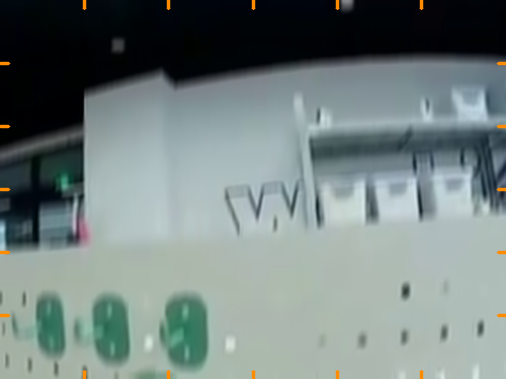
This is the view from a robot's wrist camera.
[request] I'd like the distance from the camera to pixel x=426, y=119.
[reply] 216 cm
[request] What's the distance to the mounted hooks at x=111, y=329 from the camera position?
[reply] 22 cm
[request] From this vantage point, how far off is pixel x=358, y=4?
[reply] 235 cm
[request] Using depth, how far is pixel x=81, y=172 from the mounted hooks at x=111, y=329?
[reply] 346 cm
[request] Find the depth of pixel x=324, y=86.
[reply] 285 cm
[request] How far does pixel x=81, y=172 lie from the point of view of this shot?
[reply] 331 cm
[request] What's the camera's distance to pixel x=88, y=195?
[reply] 273 cm
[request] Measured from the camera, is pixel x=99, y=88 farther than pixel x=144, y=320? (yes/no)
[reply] yes
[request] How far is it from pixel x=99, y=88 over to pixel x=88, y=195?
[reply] 95 cm
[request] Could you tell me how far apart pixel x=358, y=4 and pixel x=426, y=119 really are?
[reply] 89 cm
